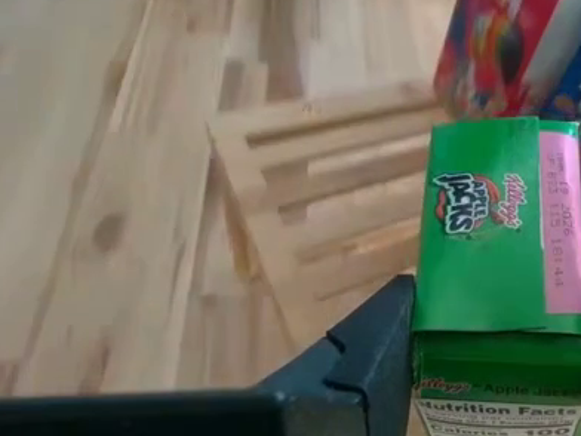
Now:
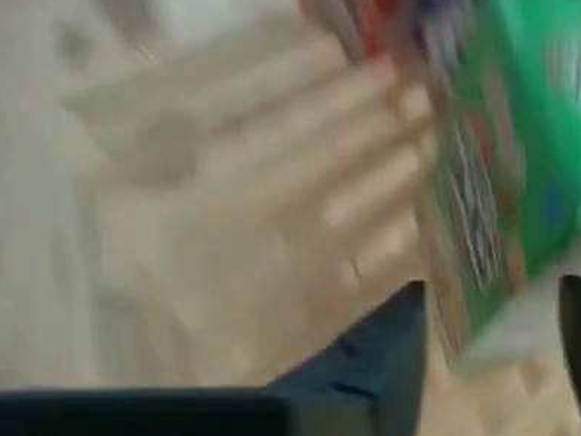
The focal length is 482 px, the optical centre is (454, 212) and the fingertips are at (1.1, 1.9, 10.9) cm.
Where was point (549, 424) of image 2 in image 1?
out of view
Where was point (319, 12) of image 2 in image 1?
[450, 101]
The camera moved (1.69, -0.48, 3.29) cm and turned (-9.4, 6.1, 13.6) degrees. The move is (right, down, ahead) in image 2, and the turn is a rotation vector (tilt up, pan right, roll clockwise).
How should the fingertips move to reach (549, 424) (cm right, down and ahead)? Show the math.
In image 1: out of view, so can't triangulate
Depth by eye ≈ 19.6 cm
Right of the camera = (x − centre x) × depth ÷ focal length = (549 − 454) × 19.6 ÷ 482 = 3.9 cm
Down from the camera = (y − centre y) × depth ÷ focal length = (424 − 212) × 19.6 ÷ 482 = 8.6 cm
Offset = (right, down, depth) − fingertips = (3.9, 8.6, 19.6) − (1.1, 1.9, 10.9) = (2.8, 6.7, 8.7) cm
Between the fingers? no
